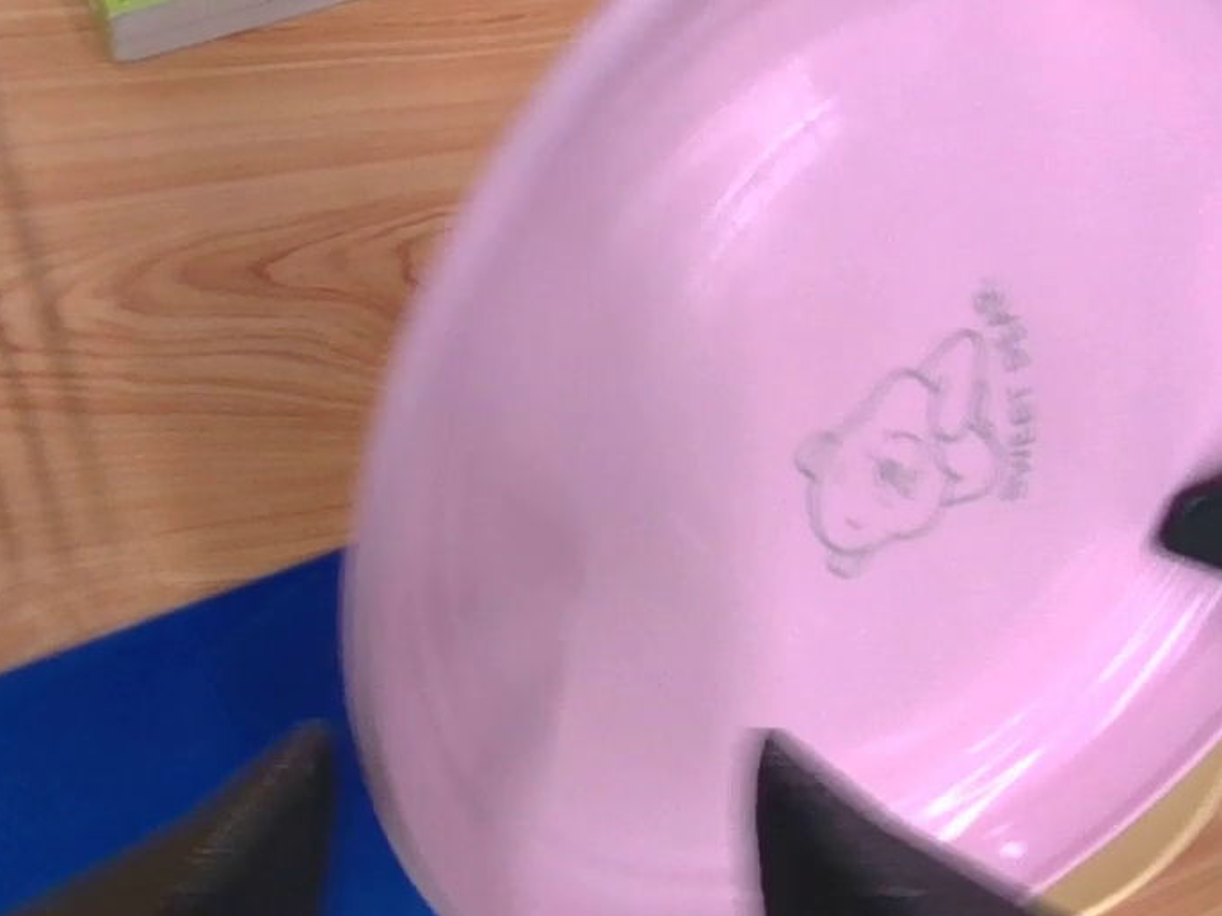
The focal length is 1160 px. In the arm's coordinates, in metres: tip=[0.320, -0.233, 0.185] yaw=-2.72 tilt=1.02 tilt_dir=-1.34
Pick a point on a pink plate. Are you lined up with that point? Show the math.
Pink plate: pixel (952, 239)
Going straight down, the gripper lands at: (530, 754)
Gap right in the image: about 0.055 m
Gap up in the image: about 0.072 m
Image right, in the arm's axes = (cos(yaw), sin(yaw)) = (cos(-2.72), sin(-2.72)) = (-0.912, -0.409)
Image up, in the arm's axes = (-sin(yaw), cos(yaw)) = (0.409, -0.912)
Move = gap right * image right + gap up * image up = 0.055 * (-0.912, -0.409) + 0.072 * (0.409, -0.912) = (-0.021, -0.088) m
New position = tip + move = (0.320, -0.233) + (-0.021, -0.088) = (0.299, -0.321) m
Length of the move = sqrt((-0.021)^2 + (-0.088)^2) = 0.090 m
Lined up (within 0.02 m)? 0.090 >= 0.02, so no
